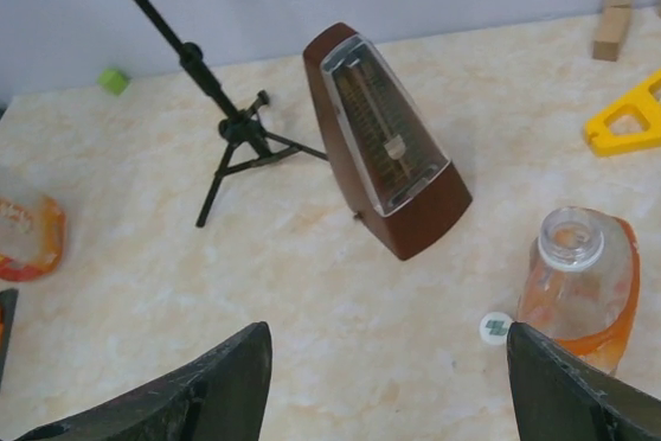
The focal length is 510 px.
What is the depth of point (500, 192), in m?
0.490
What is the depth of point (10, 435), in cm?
50.7
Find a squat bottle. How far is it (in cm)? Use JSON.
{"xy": [582, 274], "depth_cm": 25.0}
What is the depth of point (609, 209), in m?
0.453
